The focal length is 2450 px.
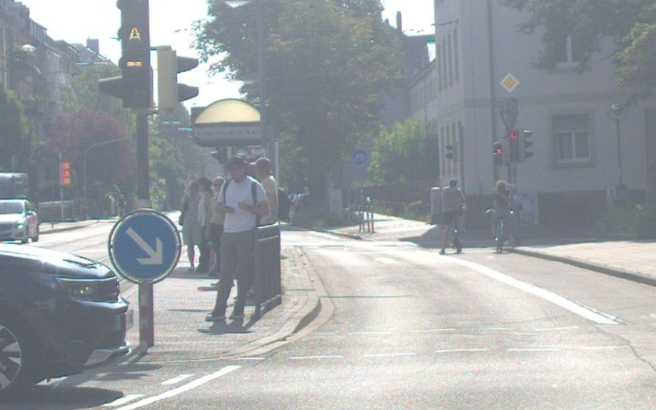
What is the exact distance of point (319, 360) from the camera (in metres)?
20.9

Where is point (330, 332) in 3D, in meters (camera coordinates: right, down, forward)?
(0.03, 1.31, 25.30)

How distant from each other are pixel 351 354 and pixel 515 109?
2229 inches

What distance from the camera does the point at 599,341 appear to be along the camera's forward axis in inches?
937

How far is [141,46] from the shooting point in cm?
2248

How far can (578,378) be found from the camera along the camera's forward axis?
1871cm

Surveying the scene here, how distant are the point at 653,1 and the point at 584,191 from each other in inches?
374

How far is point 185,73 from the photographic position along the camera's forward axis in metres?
22.6

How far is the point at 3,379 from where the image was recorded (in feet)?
56.4

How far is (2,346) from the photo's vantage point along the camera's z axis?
56.4 feet

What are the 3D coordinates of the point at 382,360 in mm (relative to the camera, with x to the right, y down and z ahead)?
(467, 1330, 21055)

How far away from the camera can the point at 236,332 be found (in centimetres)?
2446

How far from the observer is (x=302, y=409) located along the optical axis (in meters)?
16.4

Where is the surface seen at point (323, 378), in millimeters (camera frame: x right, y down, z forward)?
(-37, 1353, 19264)
